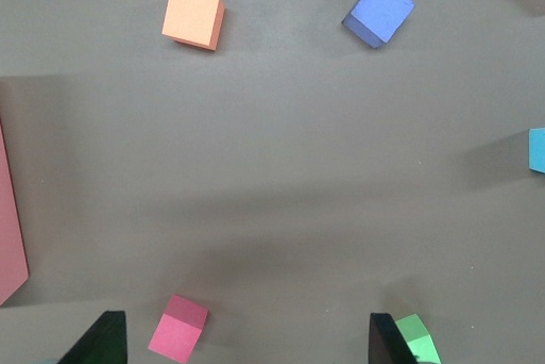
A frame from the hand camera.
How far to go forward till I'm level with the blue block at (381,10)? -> Around 14.2 in.
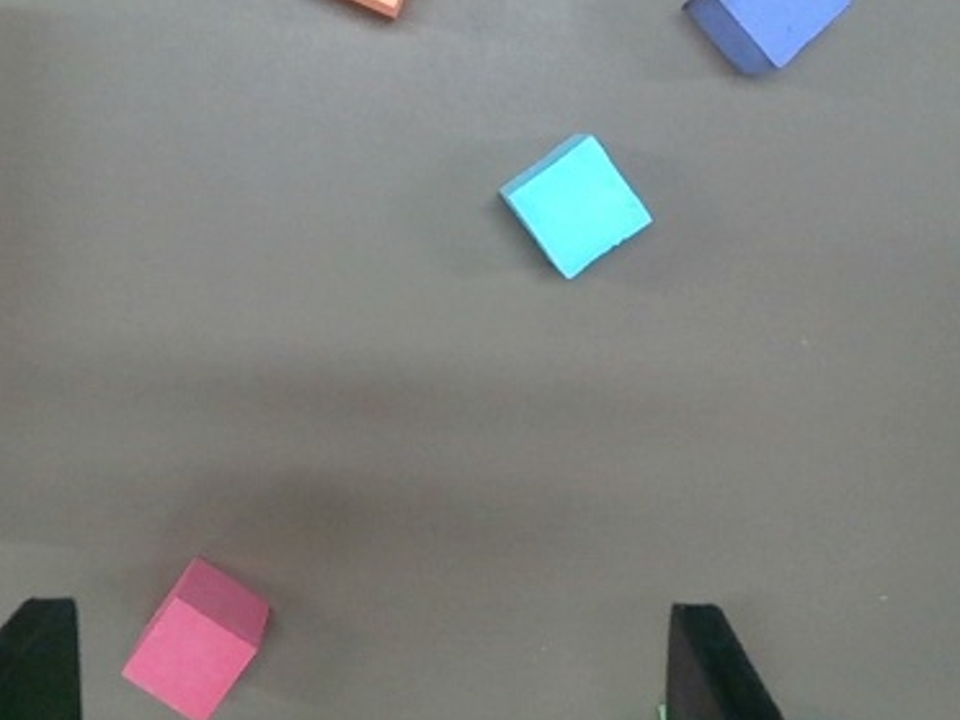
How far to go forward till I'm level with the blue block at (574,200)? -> Around 16.1 in.
